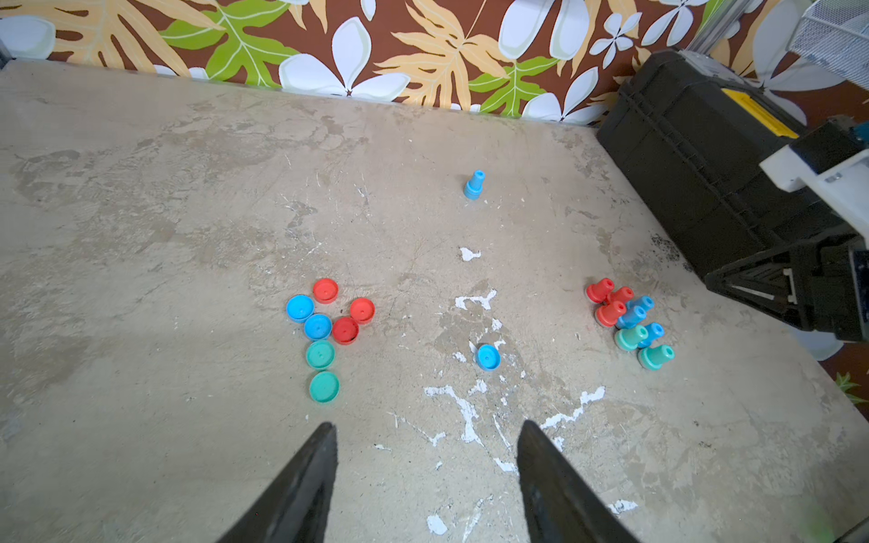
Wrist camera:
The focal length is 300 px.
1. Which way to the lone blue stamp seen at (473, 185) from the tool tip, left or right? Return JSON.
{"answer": "right"}
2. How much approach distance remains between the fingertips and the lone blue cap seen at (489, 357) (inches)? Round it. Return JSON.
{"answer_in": 8}
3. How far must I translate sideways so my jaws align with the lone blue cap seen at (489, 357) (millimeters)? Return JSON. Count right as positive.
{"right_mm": 65}
